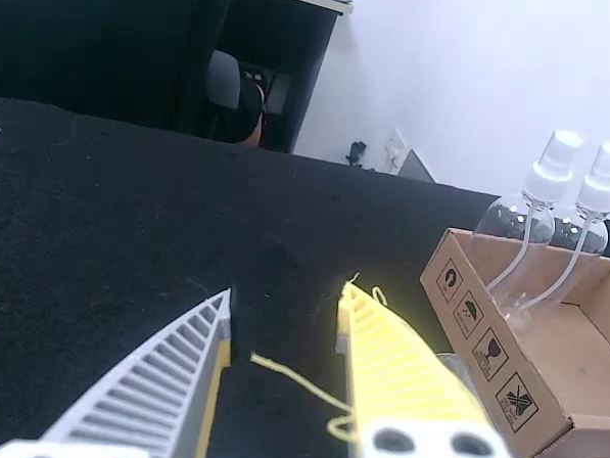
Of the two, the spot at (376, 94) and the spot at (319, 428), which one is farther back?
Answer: The spot at (376, 94)
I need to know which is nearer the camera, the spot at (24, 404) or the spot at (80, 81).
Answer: The spot at (24, 404)
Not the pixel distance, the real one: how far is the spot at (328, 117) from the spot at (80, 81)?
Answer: 1.28 m
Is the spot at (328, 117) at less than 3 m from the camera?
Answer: Yep
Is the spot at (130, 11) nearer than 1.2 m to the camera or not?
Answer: Yep
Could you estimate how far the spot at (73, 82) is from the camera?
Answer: 0.68 m
